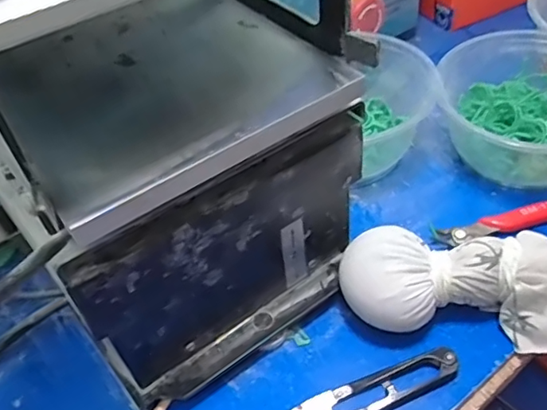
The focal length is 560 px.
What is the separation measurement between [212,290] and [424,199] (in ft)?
0.61

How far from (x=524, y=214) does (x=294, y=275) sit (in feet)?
0.53

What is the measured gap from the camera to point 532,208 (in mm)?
357

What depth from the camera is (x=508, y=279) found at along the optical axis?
0.957 feet

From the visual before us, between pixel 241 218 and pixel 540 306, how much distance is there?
171mm

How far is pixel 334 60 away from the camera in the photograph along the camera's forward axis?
10.15 inches

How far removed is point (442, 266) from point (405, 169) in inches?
5.07

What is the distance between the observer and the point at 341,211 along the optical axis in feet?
1.05

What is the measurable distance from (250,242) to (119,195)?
0.287 ft

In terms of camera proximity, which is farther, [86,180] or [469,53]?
[469,53]

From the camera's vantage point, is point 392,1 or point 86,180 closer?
point 86,180

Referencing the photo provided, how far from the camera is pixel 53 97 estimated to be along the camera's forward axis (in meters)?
0.26

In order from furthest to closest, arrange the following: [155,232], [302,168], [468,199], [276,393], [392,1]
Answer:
[392,1] > [468,199] > [276,393] > [302,168] > [155,232]

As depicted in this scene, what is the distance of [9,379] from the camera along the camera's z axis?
0.33 meters

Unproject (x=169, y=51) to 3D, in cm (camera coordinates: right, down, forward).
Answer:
(-4.7, -7.0, 27.5)

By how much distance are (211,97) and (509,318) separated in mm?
201

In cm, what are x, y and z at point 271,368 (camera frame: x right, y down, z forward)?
(-0.1, 9.3, 31.2)

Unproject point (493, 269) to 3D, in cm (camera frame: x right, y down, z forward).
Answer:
(12.0, 3.5, 29.3)

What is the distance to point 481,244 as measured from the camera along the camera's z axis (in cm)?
29.9

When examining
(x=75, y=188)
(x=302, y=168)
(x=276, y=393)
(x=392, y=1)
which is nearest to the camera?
(x=75, y=188)

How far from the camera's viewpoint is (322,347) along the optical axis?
316 mm

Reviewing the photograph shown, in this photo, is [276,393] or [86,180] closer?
[86,180]

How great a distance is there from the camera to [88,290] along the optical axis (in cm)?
23.1
